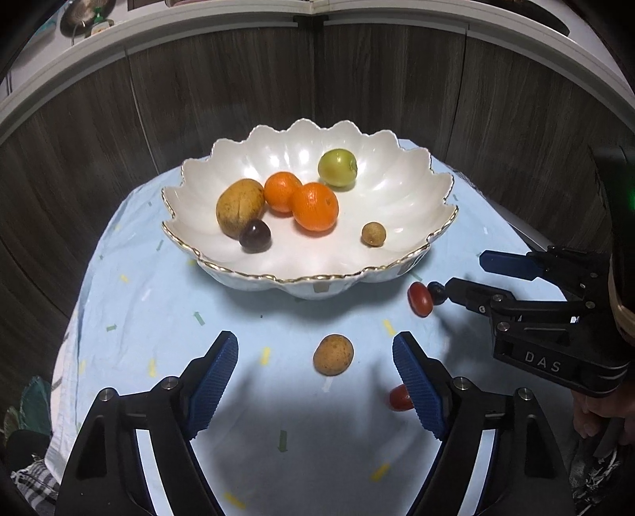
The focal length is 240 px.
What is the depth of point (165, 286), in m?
0.204
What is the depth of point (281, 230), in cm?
24.3
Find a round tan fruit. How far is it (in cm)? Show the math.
Location: (332, 354)
Endpoints: (321, 375), (346, 337)
Apparent size = √((346 − 321)² + (375 − 337)²) = 45 px
True size ≈ 3.0 cm
Distance from the camera = focal length × true size / apparent size = 240 × 3.0 / 45 = 16.0 cm
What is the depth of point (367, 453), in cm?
11.9
